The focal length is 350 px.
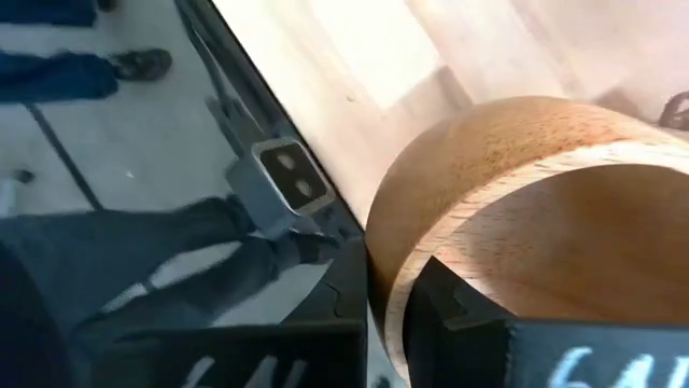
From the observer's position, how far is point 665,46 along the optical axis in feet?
0.493

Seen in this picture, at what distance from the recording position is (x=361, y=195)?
8.65 inches

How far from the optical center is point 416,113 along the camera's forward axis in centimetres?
19.6

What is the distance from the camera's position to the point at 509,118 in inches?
3.28

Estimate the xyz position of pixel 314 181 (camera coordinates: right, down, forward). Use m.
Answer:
(-0.021, -0.007, 0.204)

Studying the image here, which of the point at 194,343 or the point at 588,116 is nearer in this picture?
the point at 194,343

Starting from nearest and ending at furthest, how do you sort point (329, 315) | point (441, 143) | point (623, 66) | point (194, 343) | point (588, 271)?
1. point (194, 343)
2. point (329, 315)
3. point (441, 143)
4. point (588, 271)
5. point (623, 66)

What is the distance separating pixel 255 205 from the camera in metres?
0.185

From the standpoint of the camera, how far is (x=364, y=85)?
203 mm

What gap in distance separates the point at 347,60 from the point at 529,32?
9.6 cm

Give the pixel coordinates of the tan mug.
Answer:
(517,194)

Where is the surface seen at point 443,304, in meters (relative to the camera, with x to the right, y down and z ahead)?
(0.018, 0.021, 0.067)

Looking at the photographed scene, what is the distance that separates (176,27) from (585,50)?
256 millimetres

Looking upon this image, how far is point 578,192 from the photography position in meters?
0.118

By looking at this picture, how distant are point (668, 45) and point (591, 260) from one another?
106 millimetres

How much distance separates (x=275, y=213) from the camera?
183 millimetres

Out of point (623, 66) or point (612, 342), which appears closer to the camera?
point (612, 342)

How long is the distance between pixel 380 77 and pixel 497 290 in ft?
0.422
